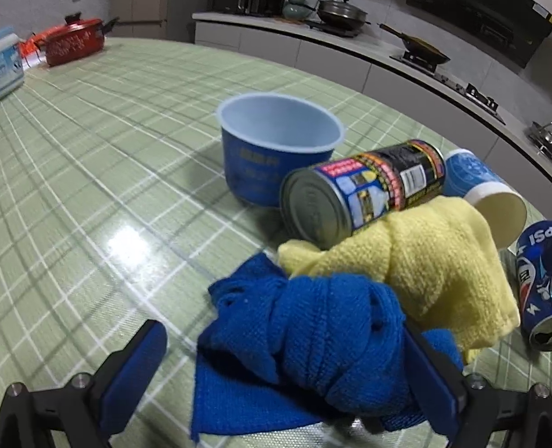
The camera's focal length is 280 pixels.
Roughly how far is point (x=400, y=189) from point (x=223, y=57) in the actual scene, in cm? 41.3 cm
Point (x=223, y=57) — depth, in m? 0.412 m
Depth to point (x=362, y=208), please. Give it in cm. 13.1 cm
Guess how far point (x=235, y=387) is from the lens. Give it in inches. 4.0 in
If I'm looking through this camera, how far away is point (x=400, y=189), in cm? 15.0 cm
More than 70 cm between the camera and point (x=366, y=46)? yes
